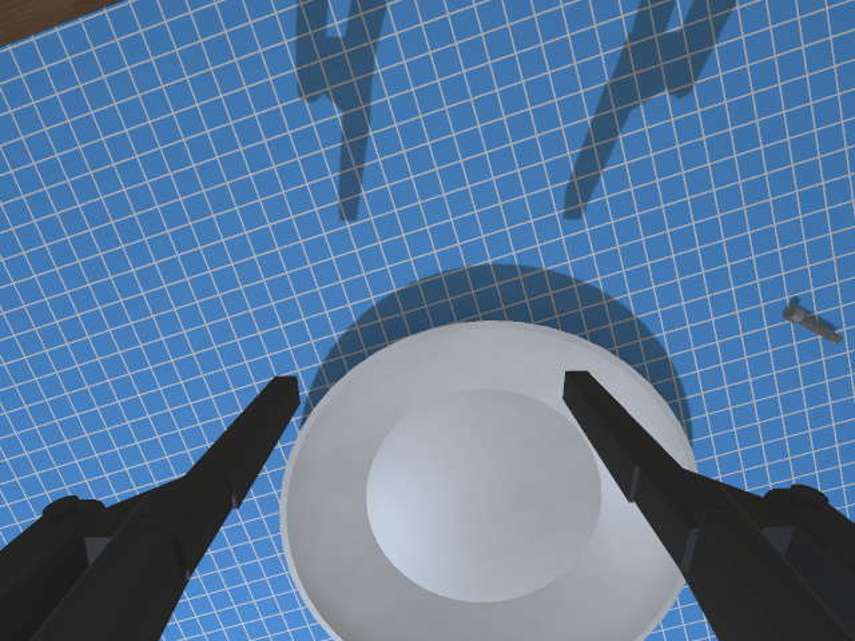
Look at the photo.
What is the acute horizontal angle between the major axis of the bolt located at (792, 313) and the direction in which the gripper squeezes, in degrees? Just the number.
29
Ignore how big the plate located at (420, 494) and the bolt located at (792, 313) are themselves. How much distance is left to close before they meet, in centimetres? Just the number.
6.6
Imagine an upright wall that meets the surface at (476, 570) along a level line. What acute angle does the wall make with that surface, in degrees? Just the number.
90
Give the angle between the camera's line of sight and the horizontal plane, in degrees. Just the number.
80
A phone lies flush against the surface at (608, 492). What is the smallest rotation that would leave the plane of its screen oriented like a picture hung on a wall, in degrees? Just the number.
66
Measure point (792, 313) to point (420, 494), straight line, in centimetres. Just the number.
17.7
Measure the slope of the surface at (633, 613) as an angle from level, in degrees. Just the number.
36
